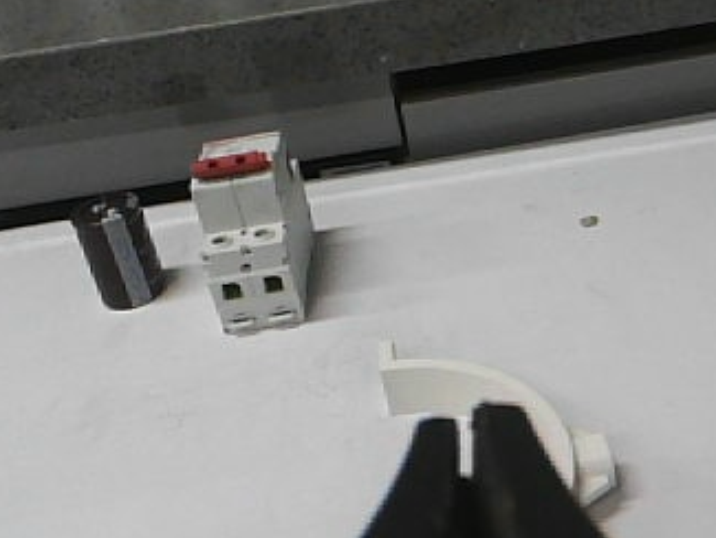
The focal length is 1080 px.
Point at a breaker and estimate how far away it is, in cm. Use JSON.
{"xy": [250, 190], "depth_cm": 44.8}
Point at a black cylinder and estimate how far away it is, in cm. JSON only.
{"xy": [111, 230], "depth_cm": 47.6}
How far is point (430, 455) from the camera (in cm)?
10.1
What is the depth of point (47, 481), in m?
0.40
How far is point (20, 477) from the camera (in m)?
0.40
